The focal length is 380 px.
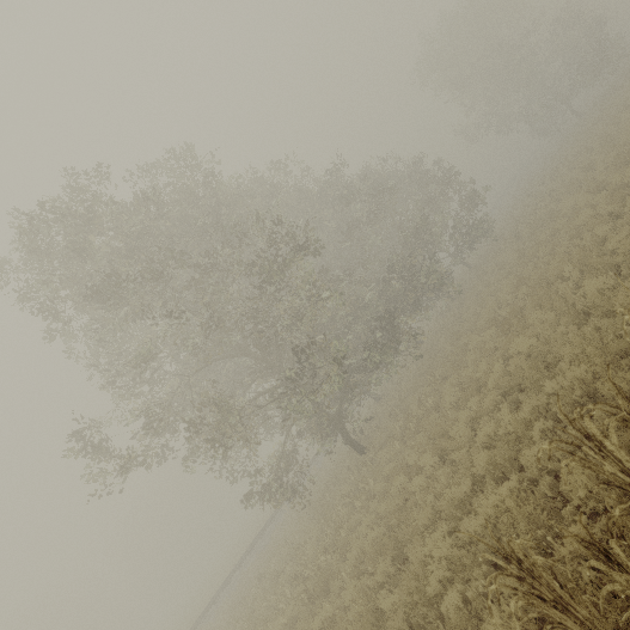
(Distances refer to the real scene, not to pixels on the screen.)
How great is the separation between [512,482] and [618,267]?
21.4 ft

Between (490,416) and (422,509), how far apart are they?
281cm

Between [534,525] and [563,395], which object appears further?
[563,395]

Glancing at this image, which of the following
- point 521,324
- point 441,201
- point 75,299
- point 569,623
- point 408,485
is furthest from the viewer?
point 441,201

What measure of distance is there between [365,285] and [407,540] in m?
15.4

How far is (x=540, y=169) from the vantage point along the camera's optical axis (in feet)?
113

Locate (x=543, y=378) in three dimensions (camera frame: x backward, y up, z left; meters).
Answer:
(-8.33, -1.38, -5.11)

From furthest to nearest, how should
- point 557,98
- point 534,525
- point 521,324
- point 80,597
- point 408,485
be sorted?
point 80,597 > point 557,98 > point 521,324 > point 408,485 > point 534,525

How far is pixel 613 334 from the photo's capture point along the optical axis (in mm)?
7067

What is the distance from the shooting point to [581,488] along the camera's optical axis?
506 cm

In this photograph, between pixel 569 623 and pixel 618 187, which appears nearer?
pixel 569 623

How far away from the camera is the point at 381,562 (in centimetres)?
895

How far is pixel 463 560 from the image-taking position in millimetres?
6628

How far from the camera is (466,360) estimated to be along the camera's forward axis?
14.7 meters

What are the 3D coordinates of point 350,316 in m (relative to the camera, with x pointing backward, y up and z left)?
(-20.52, 0.01, -2.01)

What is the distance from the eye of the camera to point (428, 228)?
2351 cm

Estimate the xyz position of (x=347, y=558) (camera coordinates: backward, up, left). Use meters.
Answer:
(-11.95, -7.29, -1.03)

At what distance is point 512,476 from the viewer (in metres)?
6.87

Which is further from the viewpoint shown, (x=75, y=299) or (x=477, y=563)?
(x=75, y=299)

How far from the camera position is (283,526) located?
24093 mm
